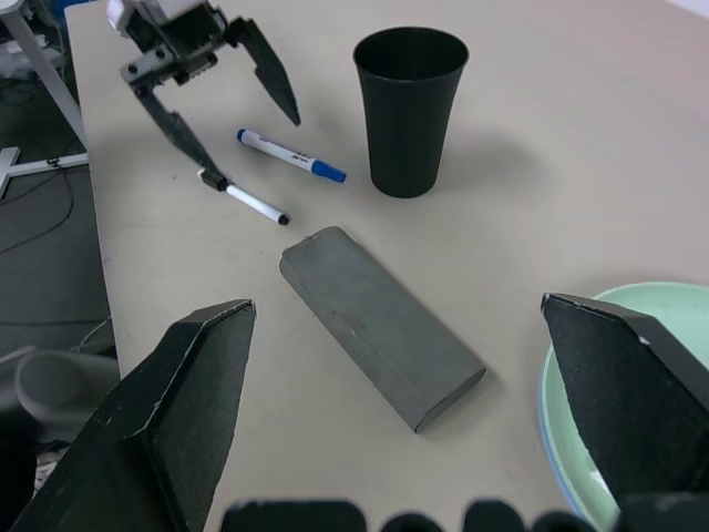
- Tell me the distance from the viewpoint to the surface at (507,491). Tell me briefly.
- Around 23.8 cm.
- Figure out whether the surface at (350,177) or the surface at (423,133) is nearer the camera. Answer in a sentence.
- The surface at (423,133) is closer.
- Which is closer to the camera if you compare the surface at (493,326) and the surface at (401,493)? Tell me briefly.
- Closer: the surface at (401,493)
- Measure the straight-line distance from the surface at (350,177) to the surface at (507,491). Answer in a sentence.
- The distance is about 27.8 cm.
